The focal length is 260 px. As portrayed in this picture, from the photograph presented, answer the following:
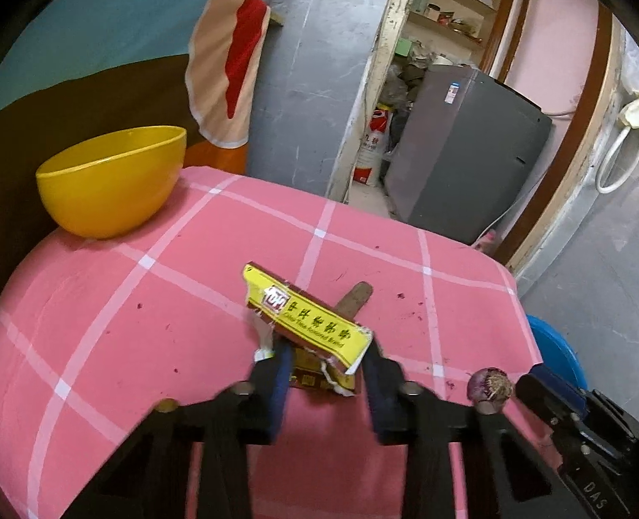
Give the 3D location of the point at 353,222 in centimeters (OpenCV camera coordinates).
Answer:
(3.4, -3.7, 25.5)

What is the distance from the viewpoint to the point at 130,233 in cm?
15.8

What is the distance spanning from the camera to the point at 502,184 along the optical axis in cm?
90.9

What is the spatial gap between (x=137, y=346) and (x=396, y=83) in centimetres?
160.5

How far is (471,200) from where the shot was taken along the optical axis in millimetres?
989

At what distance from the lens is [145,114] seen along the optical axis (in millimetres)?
211

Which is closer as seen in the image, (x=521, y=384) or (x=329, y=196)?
(x=521, y=384)

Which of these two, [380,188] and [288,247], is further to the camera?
[380,188]

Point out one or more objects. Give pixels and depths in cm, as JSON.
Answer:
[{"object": "pink checked tablecloth", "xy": [112, 326], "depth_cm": 10.9}, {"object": "torn yellow packet", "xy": [310, 326], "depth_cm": 9.9}]

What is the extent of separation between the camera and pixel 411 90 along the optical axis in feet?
3.777

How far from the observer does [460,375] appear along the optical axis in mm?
149

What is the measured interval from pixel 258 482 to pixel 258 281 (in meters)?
0.094

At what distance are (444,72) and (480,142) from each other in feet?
1.231

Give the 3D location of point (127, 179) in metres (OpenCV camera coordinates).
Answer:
(-0.119, -0.051, 0.123)

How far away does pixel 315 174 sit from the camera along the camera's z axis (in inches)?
25.06

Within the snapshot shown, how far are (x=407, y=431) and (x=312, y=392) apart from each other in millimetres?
74

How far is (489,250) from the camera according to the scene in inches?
39.23

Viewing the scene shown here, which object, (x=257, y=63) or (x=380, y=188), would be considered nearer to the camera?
(x=257, y=63)
